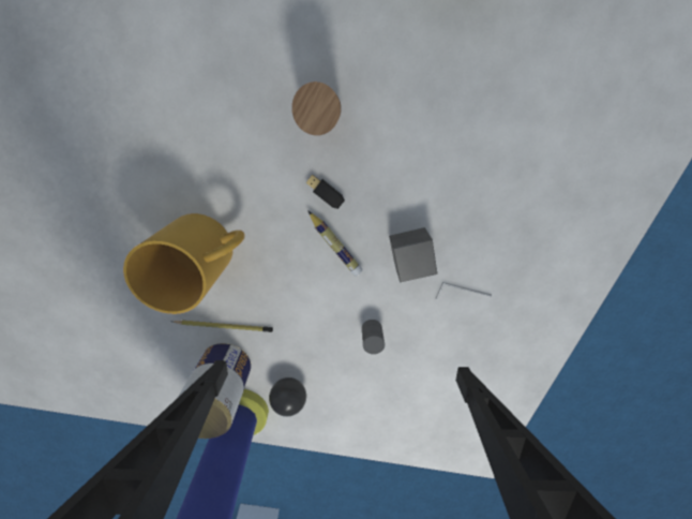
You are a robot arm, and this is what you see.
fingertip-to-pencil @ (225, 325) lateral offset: Left 16.8 centimetres
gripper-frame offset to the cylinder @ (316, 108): Left 2.5 centimetres; up 11.2 centimetres; forward 21.0 centimetres
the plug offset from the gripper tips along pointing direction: 28.8 centimetres
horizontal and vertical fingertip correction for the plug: Left 2.3 centimetres; up 2.7 centimetres
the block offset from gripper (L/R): Right 7.9 centimetres
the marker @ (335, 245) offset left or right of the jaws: Left 1.2 centimetres
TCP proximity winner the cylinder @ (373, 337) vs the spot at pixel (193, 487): The cylinder @ (373, 337)
